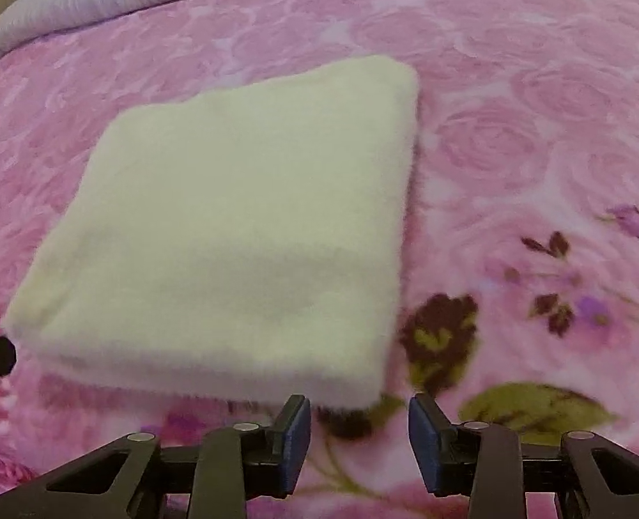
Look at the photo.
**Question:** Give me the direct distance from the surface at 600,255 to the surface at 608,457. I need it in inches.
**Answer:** 8.8

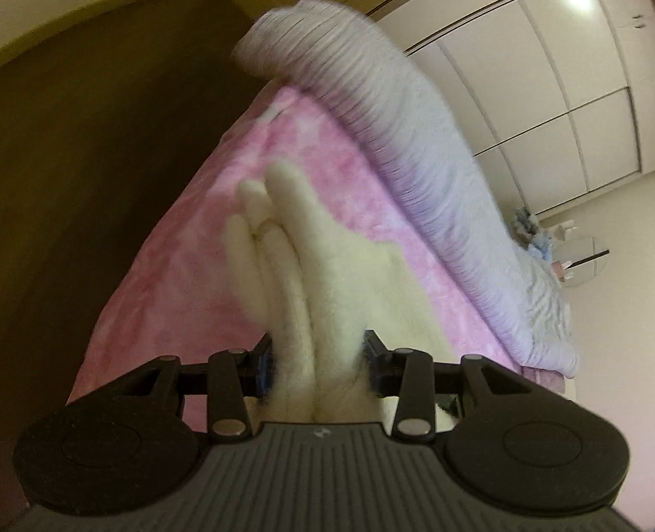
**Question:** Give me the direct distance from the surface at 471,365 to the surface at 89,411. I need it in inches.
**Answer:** 4.1

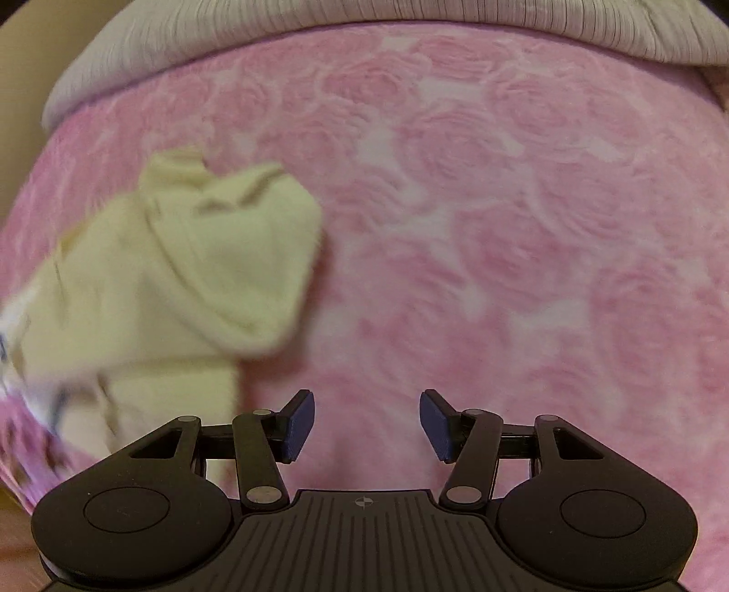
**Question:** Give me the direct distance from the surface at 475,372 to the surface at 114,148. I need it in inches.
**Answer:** 24.0

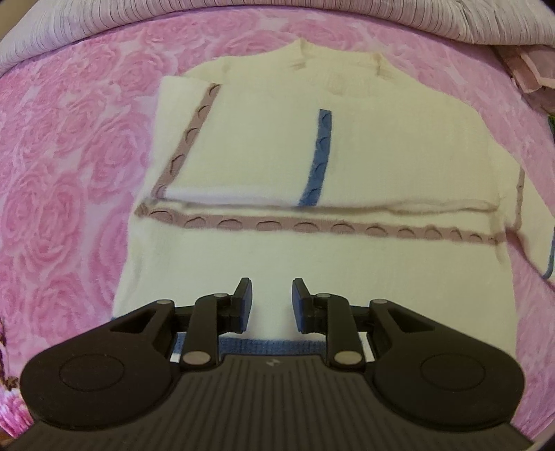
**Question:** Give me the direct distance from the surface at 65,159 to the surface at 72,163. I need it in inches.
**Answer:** 0.9

